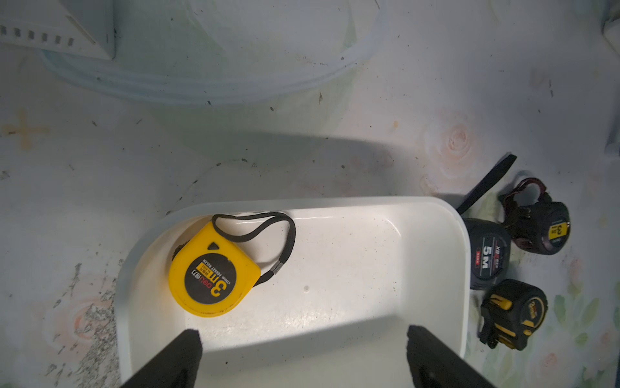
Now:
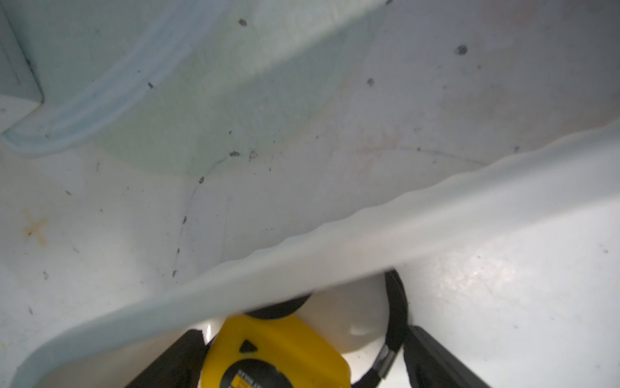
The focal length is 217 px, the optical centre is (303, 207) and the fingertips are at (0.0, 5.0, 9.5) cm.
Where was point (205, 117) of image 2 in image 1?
[235, 135]
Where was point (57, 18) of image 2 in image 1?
[160, 32]
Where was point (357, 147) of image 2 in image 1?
[302, 183]
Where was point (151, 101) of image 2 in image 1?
[205, 109]
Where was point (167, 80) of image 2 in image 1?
[221, 106]
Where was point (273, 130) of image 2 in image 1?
[268, 159]
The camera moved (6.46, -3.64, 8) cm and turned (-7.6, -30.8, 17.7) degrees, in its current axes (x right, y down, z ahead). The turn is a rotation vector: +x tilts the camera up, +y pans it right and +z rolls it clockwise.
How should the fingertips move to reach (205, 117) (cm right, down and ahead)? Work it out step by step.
Match in image 1: (235, 135)
Lens distortion: small
Without the rotation = (235, 135) rotated by (7.6, 30.8, -17.7) degrees = (329, 112)
Disparity in x = 329 - 205 = 124 px
Pixels from centre = 329 - 303 = 26 px
Depth = (focal length * move right - pixels from centre * move ahead) / disparity = (217 * 6.46 - 26 * 8) / 124 = (1401.82 - 208) / 124 = 1193.82 / 124 = 9.6 cm
Right of the camera ≈ -4.3 cm
Down from the camera ≈ -3.7 cm
Offset = (right, down, depth) - fingertips = (-4.3, -3.7, 9.6) - (0.0, 5.0, 9.5) = (-4.3, -8.7, 0.1) cm
If I closed now, would that point be between the fingertips? no
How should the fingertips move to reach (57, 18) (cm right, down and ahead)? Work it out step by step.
Match in image 1: (160, 32)
Lens distortion: small
Without the rotation = (160, 32) rotated by (7.6, 30.8, -17.7) degrees = (244, 58)
Disparity in x = 244 - 57 = 187 px
Pixels from centre = 244 - 303 = -59 px
Depth = (focal length * move right - pixels from centre * move ahead) / disparity = (217 * 6.46 - (-59) * 8) / 187 = (1401.82 - (-472)) / 187 = 1873.82 / 187 = 10.0 cm
Right of the camera ≈ -11.2 cm
Down from the camera ≈ -8.2 cm
Offset = (right, down, depth) - fingertips = (-11.2, -8.2, 10.0) - (0.0, 5.0, 9.5) = (-11.2, -13.2, 0.5) cm
If I closed now, would that point be between the fingertips? no
